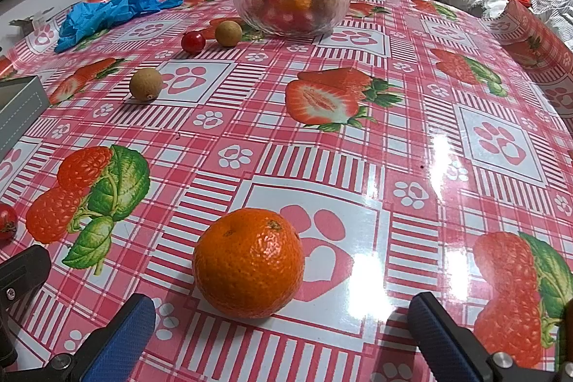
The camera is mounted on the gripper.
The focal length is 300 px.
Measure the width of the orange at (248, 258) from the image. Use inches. 1.5
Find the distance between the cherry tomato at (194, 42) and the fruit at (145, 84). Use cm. 7.9
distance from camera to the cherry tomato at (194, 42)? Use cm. 23.0
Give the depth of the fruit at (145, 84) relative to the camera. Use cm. 18.3
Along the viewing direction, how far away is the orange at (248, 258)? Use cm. 8.9
